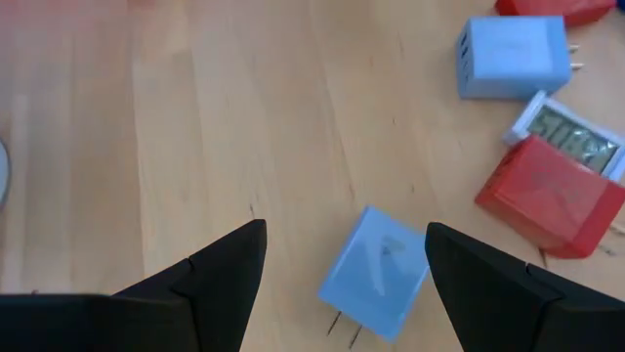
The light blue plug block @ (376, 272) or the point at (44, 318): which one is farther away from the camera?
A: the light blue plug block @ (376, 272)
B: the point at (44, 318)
A: the light blue plug block @ (376, 272)
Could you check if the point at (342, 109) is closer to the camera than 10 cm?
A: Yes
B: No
B: No
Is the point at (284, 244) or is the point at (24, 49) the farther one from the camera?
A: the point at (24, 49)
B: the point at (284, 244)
A: the point at (24, 49)
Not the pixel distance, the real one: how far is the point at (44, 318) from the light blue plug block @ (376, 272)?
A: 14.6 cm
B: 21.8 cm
A: 14.6 cm
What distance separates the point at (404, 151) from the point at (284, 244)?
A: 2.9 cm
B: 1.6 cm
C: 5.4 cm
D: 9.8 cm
D: 9.8 cm
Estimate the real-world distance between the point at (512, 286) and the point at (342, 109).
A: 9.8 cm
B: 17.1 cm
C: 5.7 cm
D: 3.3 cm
B: 17.1 cm
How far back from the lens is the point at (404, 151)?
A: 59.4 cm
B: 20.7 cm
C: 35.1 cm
B: 20.7 cm
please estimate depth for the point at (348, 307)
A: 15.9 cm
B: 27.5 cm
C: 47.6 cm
A: 15.9 cm
